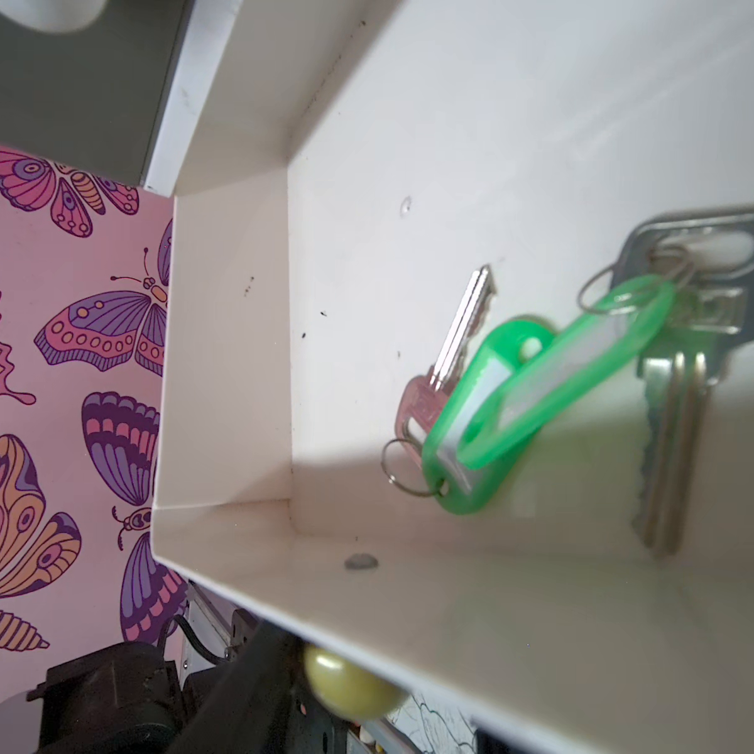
Hooking the green-tag keys at [544, 386] and towing it leftward across the picture would take it which way, toward the centre or away from the centre?
toward the centre
Which side edge of the image, right or left, would the green-tag keys at [544, 386] reach first if pushed sideways along the shortest route out?
right
